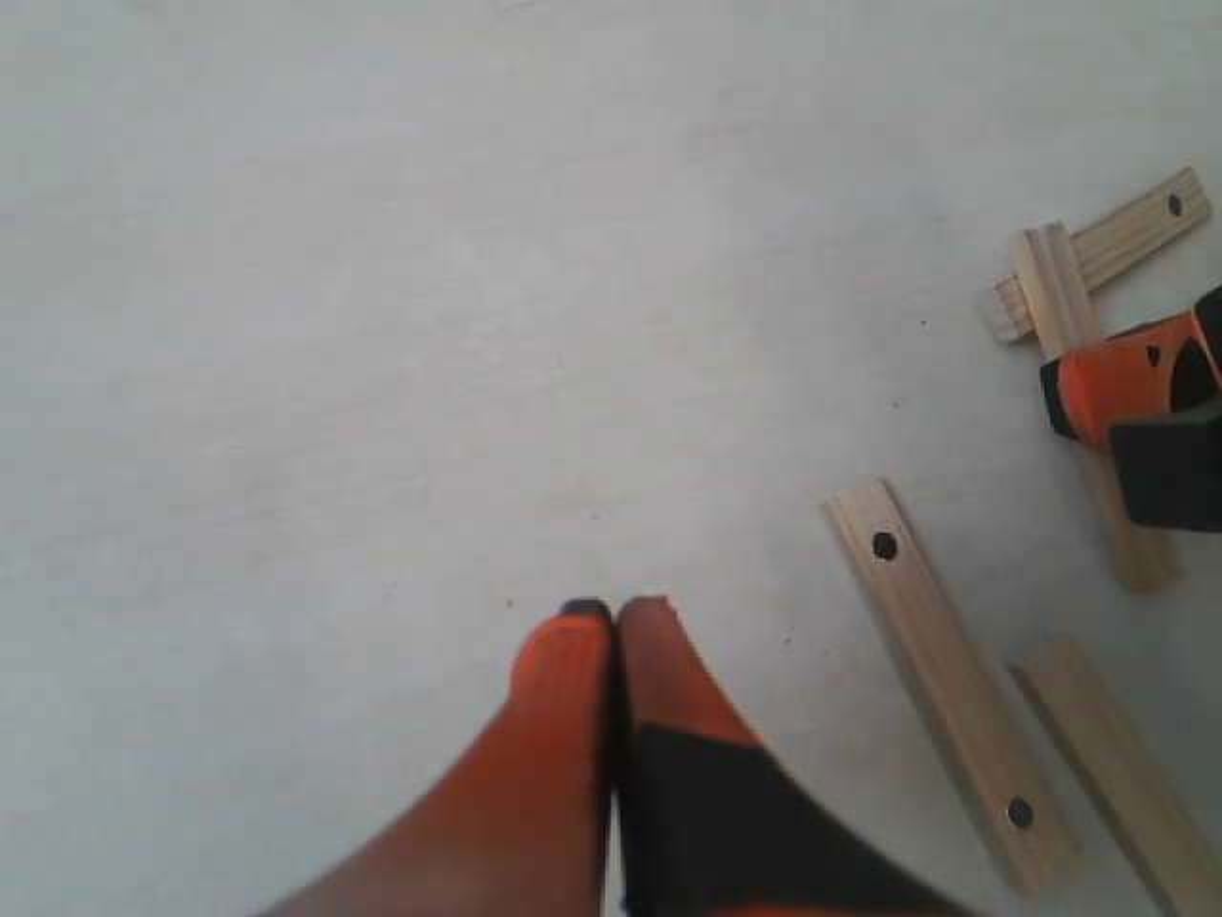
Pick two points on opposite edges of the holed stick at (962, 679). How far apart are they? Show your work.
Real size ≈ 2.4 cm
Edge pixels: (914, 705), (989, 666)
Size in the image = √((989 - 914)² + (705 - 666)²) = 85 px
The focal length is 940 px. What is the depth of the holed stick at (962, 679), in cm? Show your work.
Distance from the camera = focal length × real size / size in the image = 940 × 2.4 / 85 = 26.5 cm
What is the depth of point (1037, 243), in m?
0.310
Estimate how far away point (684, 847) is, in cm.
6.7
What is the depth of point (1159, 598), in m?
0.283
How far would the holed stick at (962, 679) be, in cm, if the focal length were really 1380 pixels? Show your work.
Distance from the camera = focal length × real size / size in the image = 1380 × 2.4 / 85 = 39.0 cm
